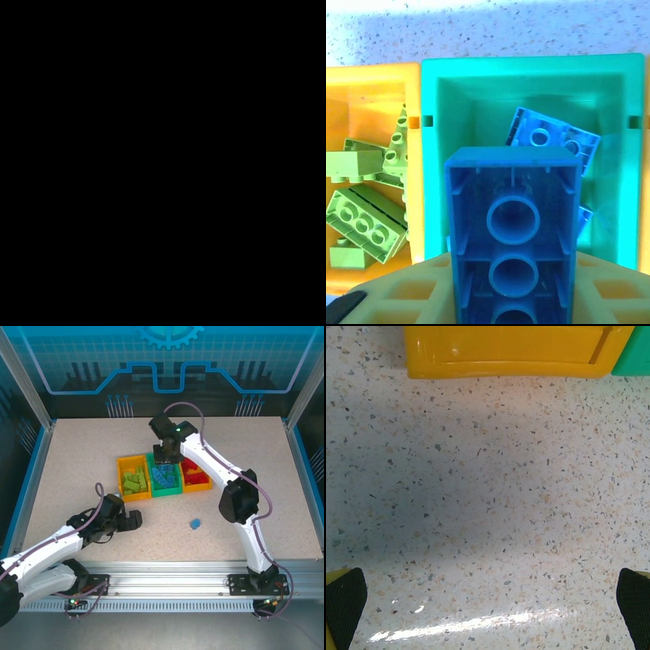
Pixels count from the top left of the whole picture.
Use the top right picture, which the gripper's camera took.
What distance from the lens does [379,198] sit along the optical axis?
24.0 centimetres

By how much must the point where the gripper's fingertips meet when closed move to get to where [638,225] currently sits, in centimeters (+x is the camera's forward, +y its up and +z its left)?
(4.0, 0.2, -7.1)

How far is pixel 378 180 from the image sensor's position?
0.239 meters

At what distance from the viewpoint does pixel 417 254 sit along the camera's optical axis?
0.162m

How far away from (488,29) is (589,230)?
185 millimetres

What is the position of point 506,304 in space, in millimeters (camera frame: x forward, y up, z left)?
(75, -41, -5)

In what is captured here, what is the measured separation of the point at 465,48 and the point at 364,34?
96 millimetres

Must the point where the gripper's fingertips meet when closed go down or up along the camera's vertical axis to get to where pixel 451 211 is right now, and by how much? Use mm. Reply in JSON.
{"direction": "up", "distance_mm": 23}

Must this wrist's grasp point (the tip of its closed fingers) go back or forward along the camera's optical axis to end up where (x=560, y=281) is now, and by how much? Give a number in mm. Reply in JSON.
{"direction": "back", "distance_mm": 19}

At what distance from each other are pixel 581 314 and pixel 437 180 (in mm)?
112

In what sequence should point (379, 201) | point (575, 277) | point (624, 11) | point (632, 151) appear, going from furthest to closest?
point (379, 201) > point (624, 11) > point (632, 151) > point (575, 277)

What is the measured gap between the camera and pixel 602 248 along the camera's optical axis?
6.64 inches

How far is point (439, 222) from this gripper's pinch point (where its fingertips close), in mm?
76

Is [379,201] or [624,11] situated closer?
[624,11]

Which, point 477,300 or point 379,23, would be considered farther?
point 379,23

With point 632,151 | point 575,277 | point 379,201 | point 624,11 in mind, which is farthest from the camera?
point 379,201

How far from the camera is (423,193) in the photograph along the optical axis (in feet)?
0.519

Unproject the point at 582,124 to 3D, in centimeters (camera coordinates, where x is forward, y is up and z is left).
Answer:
(20.4, 3.0, -7.4)

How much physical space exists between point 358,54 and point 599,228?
0.833 feet

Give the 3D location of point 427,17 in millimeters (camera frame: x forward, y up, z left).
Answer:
(233, 125, 52)

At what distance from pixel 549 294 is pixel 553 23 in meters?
0.204

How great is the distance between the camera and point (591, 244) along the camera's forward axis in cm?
20.3

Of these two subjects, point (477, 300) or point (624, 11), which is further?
point (624, 11)

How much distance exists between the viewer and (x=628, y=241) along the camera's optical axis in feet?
0.437

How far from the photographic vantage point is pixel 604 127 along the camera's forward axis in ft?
0.559

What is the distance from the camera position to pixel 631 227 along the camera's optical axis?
0.132 metres

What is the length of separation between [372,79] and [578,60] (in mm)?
120
